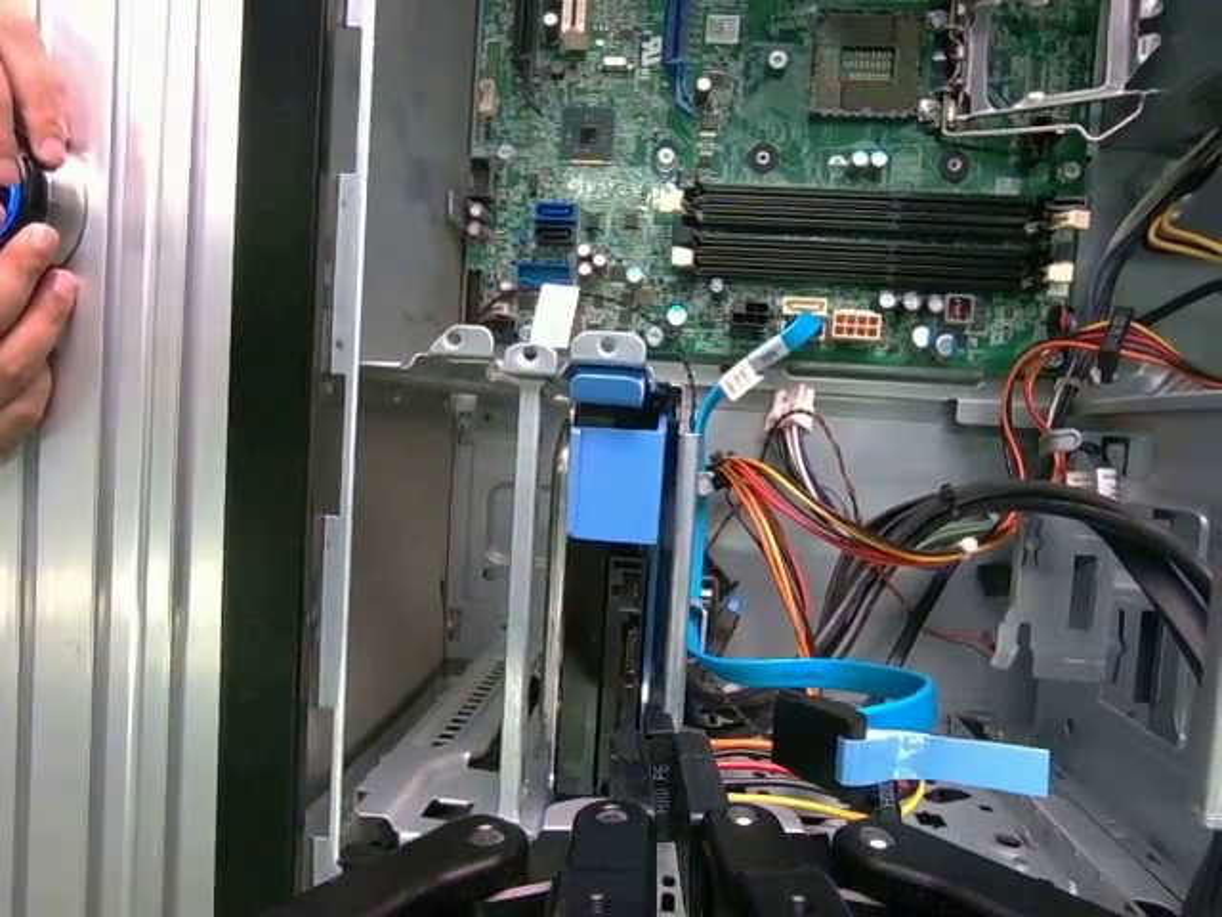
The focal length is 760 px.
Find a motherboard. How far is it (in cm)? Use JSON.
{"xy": [722, 167], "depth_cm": 30.9}
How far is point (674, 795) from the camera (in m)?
0.131
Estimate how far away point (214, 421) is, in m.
0.354
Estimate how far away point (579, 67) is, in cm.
31.3
